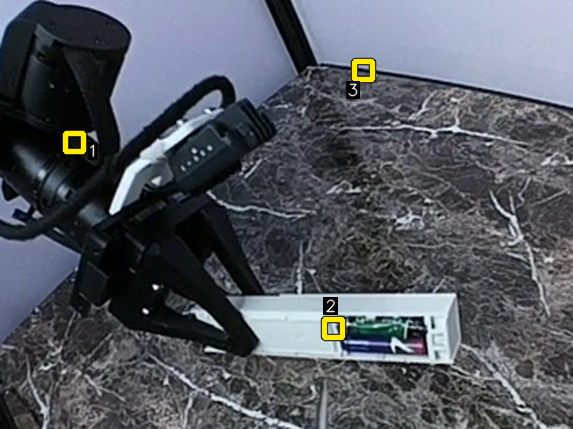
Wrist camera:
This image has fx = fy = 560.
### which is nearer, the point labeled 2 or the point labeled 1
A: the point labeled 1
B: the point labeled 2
B

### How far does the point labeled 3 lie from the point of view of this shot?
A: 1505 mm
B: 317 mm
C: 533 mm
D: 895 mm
D

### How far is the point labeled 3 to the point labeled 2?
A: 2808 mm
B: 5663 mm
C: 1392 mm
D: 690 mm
D

